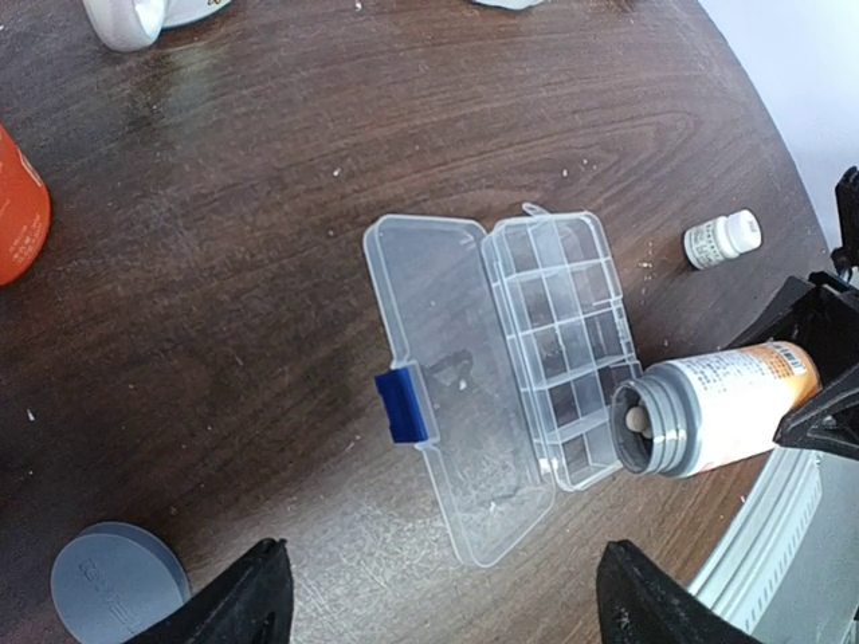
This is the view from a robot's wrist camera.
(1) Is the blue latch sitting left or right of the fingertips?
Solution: Left.
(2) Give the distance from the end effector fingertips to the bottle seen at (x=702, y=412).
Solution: Approximately 0.122 m.
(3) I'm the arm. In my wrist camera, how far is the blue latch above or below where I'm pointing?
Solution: 0.012 m up.
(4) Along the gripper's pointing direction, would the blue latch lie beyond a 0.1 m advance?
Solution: No.
